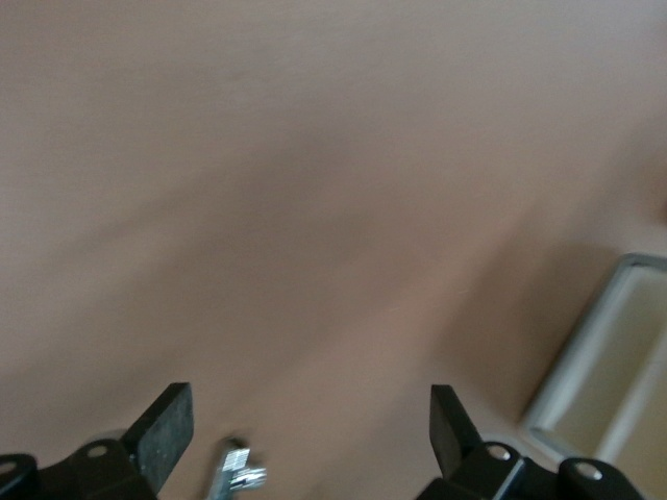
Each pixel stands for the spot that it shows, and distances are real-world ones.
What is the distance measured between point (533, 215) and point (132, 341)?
0.40m

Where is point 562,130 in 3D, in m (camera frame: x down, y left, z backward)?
(-0.131, -0.239, -0.424)

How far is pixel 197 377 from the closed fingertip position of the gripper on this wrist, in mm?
157

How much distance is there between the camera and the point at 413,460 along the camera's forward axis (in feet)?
1.41

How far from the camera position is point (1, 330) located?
8.97 inches

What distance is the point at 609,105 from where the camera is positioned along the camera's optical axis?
0.46 m

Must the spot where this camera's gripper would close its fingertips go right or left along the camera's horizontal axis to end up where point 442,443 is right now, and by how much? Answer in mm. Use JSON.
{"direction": "right", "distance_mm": 45}

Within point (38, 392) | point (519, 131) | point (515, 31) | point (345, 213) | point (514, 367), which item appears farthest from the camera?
point (514, 367)

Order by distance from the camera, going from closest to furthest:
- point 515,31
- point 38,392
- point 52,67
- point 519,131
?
point 52,67 → point 38,392 → point 515,31 → point 519,131

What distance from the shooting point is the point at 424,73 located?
325 mm

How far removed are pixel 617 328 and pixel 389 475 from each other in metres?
0.35

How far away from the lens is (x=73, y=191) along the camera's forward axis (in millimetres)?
229

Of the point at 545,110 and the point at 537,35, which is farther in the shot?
the point at 545,110

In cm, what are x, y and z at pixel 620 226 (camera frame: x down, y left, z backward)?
(-3.7, -37.3, -52.5)

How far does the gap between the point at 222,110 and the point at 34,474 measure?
21.5 cm

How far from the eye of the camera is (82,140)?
226 millimetres

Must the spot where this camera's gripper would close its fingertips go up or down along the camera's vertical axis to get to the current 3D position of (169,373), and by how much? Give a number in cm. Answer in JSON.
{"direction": "down", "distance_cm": 2.1}

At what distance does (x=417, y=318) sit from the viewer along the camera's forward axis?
15.06 inches

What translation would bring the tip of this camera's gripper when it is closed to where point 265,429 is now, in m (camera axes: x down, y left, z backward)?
(0.081, 0.048, -0.164)

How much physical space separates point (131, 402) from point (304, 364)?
128 mm

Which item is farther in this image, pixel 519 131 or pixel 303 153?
pixel 519 131

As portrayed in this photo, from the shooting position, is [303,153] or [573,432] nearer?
[303,153]

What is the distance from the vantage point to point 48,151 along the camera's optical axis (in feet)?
0.72

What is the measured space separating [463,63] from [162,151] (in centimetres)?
25.5

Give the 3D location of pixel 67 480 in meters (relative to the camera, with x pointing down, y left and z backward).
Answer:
(0.056, 0.066, -0.098)

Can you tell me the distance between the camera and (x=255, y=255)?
0.954 feet

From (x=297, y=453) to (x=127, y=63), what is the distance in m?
0.32
